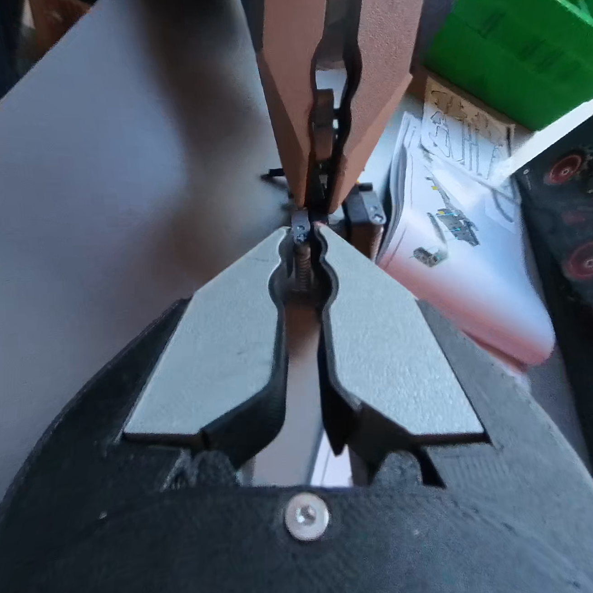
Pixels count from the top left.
Depth-wise, of the green bin at (x=528, y=18) and the open instruction booklet at (x=448, y=254), the nearer is the open instruction booklet.
Pixel (x=461, y=122) lies at roughly 13.4 in from the camera.
The additional distance from the camera to pixel (x=550, y=4), beyond the assembly at (x=361, y=211), is 4.7 in.
As the crow flies, pixel (x=461, y=122) to the green bin at (x=528, y=18) is 3.7 in.
Pixel (x=570, y=335) is at a depth of 10.4 in.
